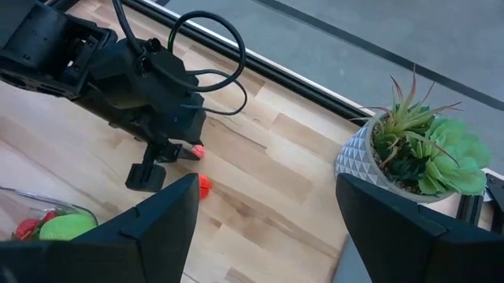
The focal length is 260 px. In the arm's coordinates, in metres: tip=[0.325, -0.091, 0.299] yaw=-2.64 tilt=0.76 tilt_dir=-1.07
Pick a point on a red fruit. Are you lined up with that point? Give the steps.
Red fruit: at (25, 230)
Where the gripper would land if lowered vertically: (256, 229)
Error right in the picture ≈ -0.320 m
Error up in the picture ≈ -0.007 m
Picture right, in the arm's axes = (cos(yaw), sin(yaw)) = (cos(-2.64), sin(-2.64)) = (-0.877, -0.481)
Picture up, in the arm's axes = (-sin(yaw), cos(yaw)) = (0.481, -0.877)
Move = error right × picture right + error up × picture up = -0.320 × (-0.877, -0.481) + (-0.007) × (0.481, -0.877) = (0.277, 0.160) m
Target = tip + move = (0.325, -0.091) + (0.277, 0.160) = (0.602, 0.069) m
Length of the move = √(0.277² + 0.160²) = 0.320 m
Lined up (within 0.02 m)? 0.320 ≥ 0.02, so no
